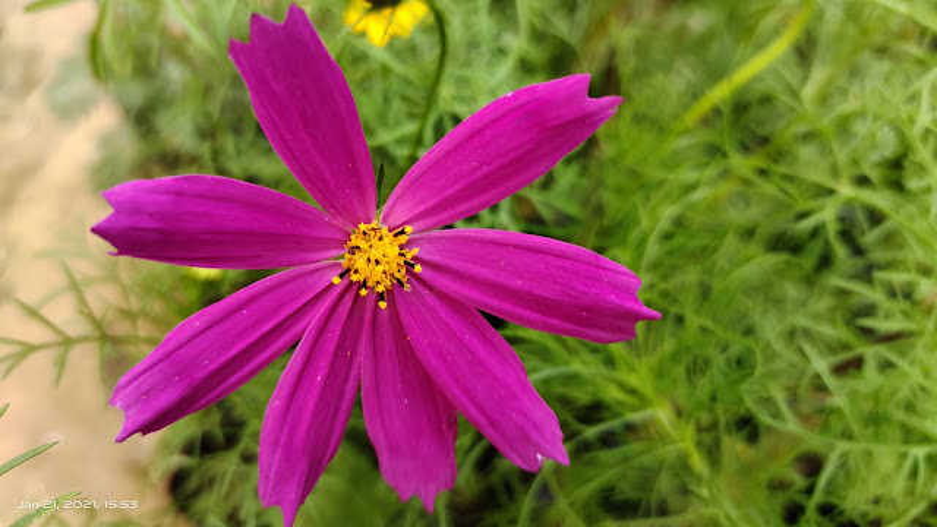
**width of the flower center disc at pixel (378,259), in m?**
0.011 metres.

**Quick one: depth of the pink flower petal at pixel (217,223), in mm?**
125 millimetres.

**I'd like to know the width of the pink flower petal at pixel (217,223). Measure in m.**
0.011 metres.

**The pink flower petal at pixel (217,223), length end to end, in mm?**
31 millimetres.

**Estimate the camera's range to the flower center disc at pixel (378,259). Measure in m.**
0.139 metres.

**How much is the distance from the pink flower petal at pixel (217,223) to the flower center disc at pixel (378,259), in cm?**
2.4 centimetres.

